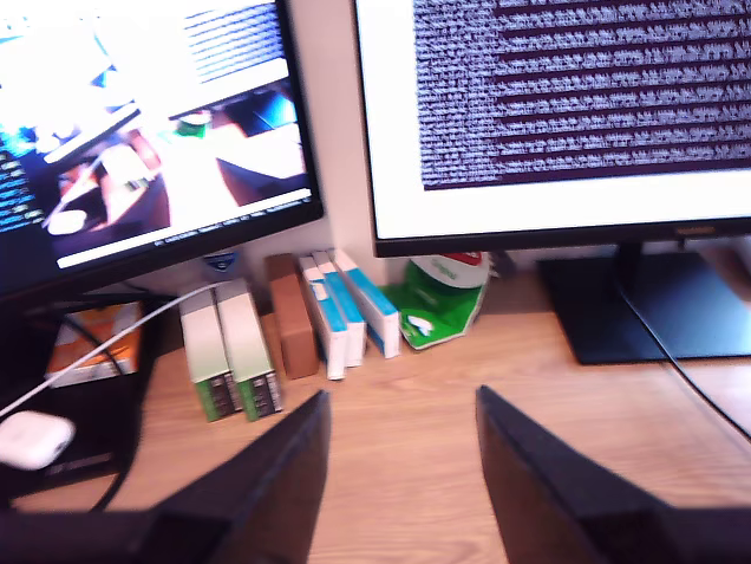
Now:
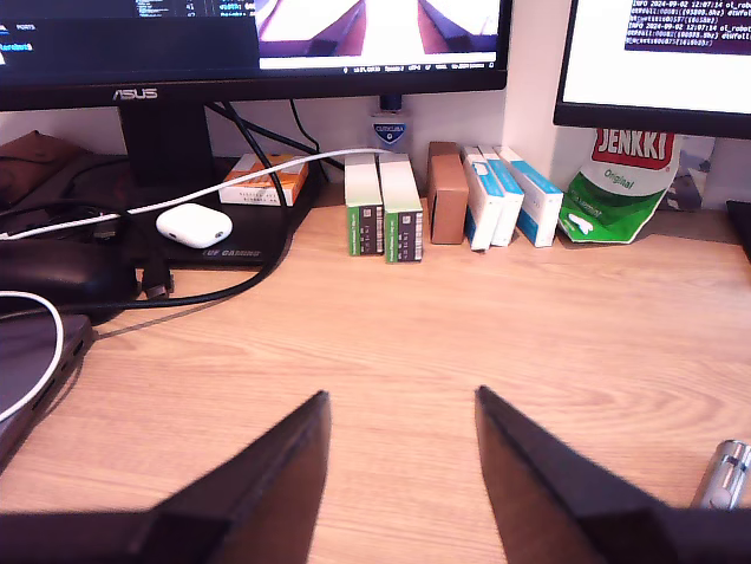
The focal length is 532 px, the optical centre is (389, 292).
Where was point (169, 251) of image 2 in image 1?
[7, 481]
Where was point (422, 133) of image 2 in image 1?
[254, 250]
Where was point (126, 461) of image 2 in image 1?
out of view
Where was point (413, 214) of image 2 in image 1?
[264, 376]
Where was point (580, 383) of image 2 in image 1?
[448, 535]
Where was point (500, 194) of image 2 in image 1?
[342, 326]
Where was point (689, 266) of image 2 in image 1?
[516, 351]
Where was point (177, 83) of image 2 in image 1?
out of view
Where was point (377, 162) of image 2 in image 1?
[215, 302]
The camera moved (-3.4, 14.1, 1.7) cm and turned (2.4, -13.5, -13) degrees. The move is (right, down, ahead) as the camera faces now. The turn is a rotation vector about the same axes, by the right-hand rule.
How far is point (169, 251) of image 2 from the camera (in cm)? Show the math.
In image 1: (7, 481)
Lens distortion: small
Without the rotation = (7, 481) rotated by (-2.4, 13.5, 13) degrees = (139, 412)
Disparity in y = 412 - 251 = 161 px
Pixels from centre = 412 - 292 = 120 px
Depth = (focal length * move down - pixels from centre * move ahead) / disparity = (532 * 14.1 - 120 * 1.7) / 161 = (7501.2 - 204) / 161 = 7297.2 / 161 = 45.3 cm
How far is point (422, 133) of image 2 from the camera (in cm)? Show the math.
In image 1: (254, 250)
Lens distortion: small
Without the rotation = (254, 250) rotated by (-2.4, 13.5, 13) degrees = (391, 259)
Disparity in y = 259 - 133 = 126 px
Pixels from centre = 259 - 292 = -33 px
Depth = (focal length * move down - pixels from centre * move ahead) / disparity = (532 * 14.1 - (-33) * 1.7) / 126 = (7501.2 - (-56.1)) / 126 = 7557.3 / 126 = 60.0 cm
